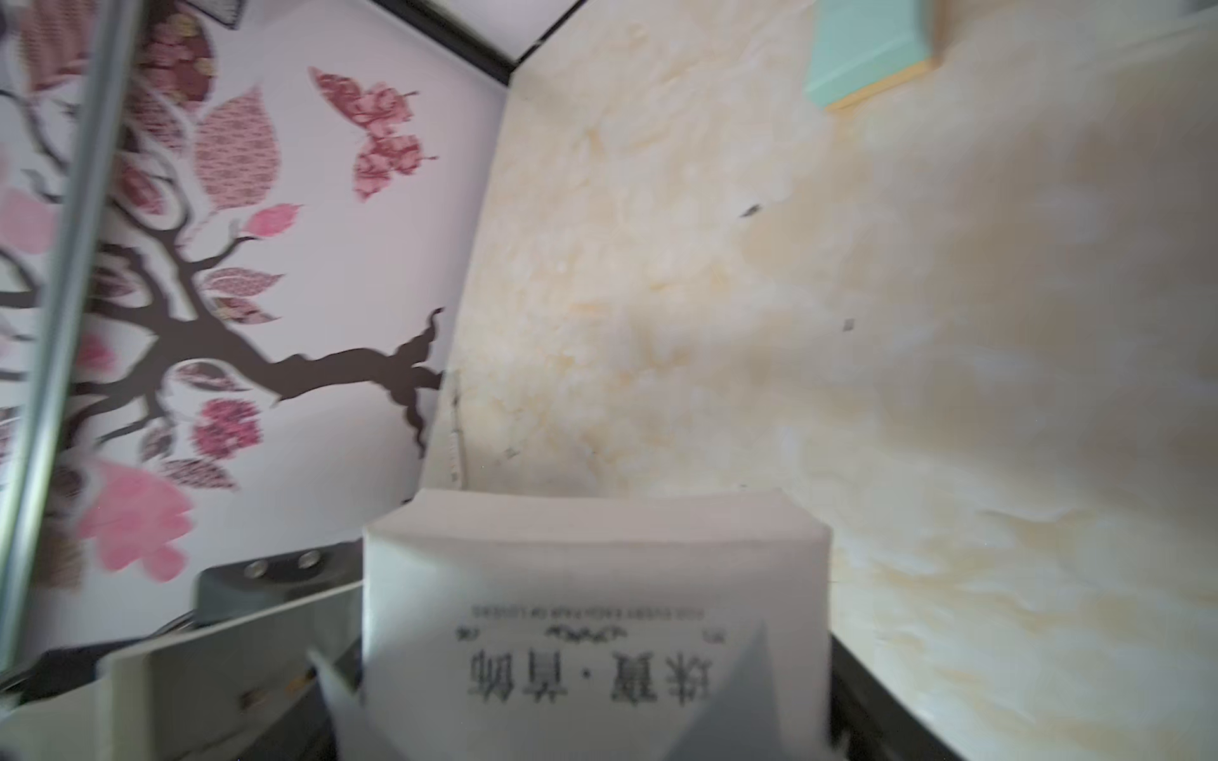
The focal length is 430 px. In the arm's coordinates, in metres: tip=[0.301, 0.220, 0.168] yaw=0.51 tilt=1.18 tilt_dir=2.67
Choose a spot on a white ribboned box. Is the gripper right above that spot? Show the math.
White ribboned box: at (564, 632)
Where the gripper would land: (892, 591)
Error right in the picture: about 0.025 m (measured parallel to the ground, though from here the point appears left of the landing spot)
Error up in the picture: about 0.000 m
Picture right, in the arm's axes = (cos(yaw), sin(yaw)) = (cos(0.51), sin(0.51)) = (0.873, 0.488)
Picture up, in the arm's axes = (-sin(yaw), cos(yaw)) = (-0.488, 0.873)
Move = error right * picture right + error up * picture up = 0.025 * (0.873, 0.488) + 0.000 * (-0.488, 0.873) = (0.022, 0.012) m
Target = tip + move = (0.301, 0.220) + (0.022, 0.012) = (0.323, 0.232) m
Length of the move = sqrt(0.022^2 + 0.012^2) = 0.025 m
Lined up (within 0.02 m)? 0.025 >= 0.02, so no
